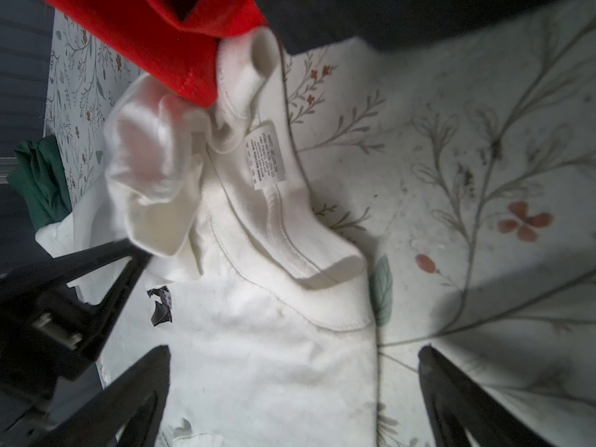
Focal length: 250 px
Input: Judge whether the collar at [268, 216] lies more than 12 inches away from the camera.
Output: No.
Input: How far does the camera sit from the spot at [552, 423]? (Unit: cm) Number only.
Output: 8.6
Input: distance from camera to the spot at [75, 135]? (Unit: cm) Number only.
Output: 39.1
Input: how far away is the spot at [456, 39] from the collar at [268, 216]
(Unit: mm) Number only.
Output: 106
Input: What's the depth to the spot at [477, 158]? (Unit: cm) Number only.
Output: 8.5
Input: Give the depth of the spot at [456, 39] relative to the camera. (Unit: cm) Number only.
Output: 8.2
